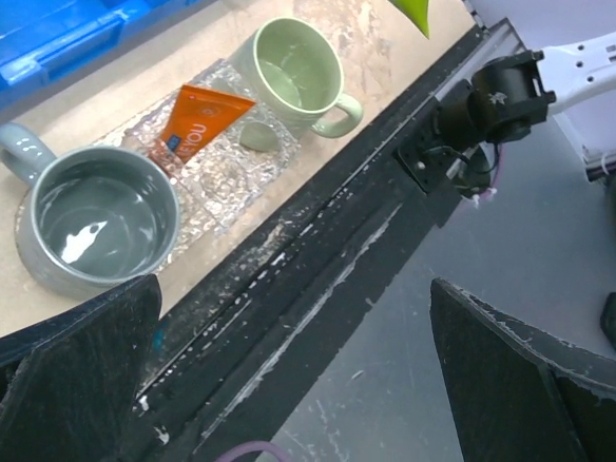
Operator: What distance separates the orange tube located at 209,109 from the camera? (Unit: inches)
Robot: The orange tube located at 209,109 sits about 11.2 inches away.
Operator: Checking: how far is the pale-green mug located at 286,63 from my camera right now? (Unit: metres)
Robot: Close to 0.446 metres.
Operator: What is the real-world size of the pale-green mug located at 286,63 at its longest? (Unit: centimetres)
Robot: 13.0 centimetres.
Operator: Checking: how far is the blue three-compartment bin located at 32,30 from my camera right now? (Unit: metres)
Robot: It's 0.366 metres away.
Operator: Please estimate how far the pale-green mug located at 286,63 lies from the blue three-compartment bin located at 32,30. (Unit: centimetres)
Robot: Roughly 21.7 centimetres.
